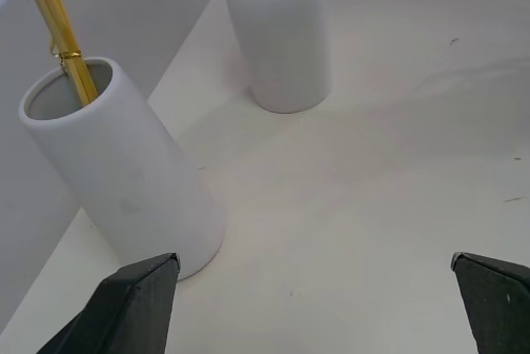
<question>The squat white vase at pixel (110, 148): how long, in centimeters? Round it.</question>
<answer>Approx. 15 centimeters</answer>
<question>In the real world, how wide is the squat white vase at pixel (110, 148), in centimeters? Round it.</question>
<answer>Approx. 7 centimeters</answer>
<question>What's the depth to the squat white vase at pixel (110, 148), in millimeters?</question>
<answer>Approx. 217 millimeters</answer>
